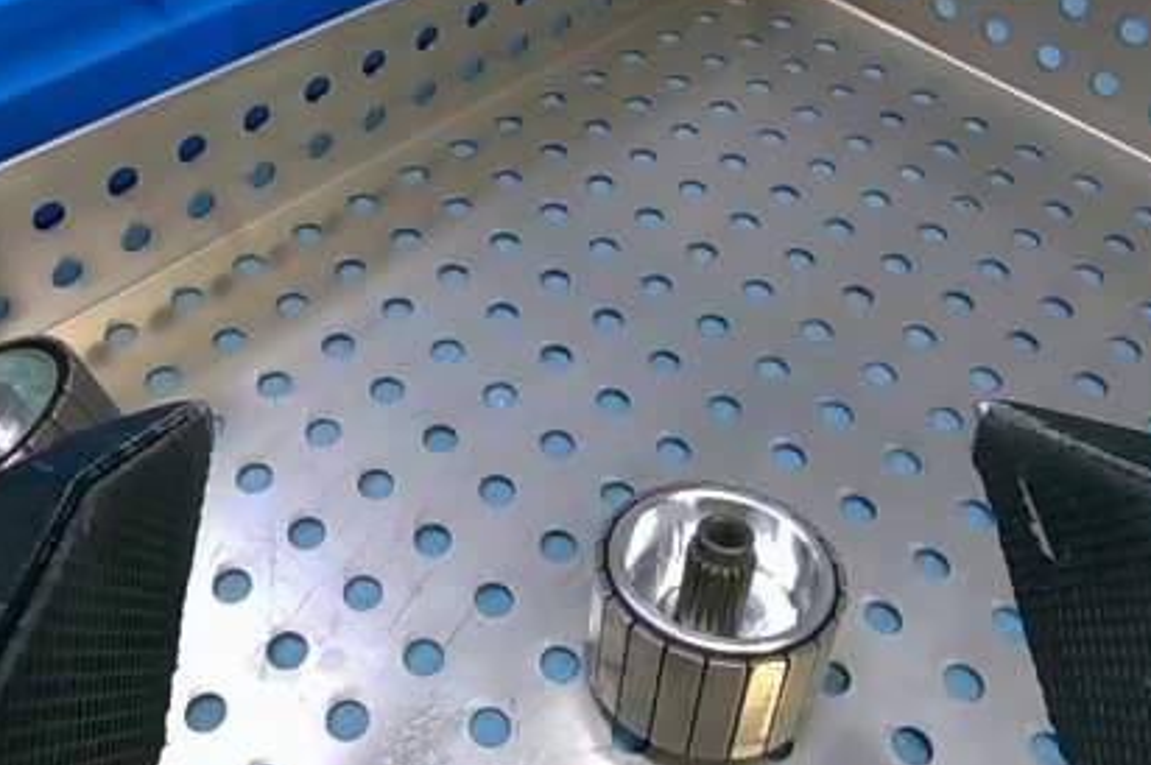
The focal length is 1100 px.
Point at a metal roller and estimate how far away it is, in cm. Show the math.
Pixel: (716, 610)
Opposite edges: (686, 754), (739, 489)
Size in pixels = sqrt((739 - 686)**2 + (754 - 489)**2) = 270 px
Actual size ~ 4.0 cm
Distance from the camera = focal length * actual size / size in pixels = 1100 * 4.0 / 270 = 16.3 cm
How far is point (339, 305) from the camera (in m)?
0.225
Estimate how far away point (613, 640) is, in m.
0.160
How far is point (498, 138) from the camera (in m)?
0.262
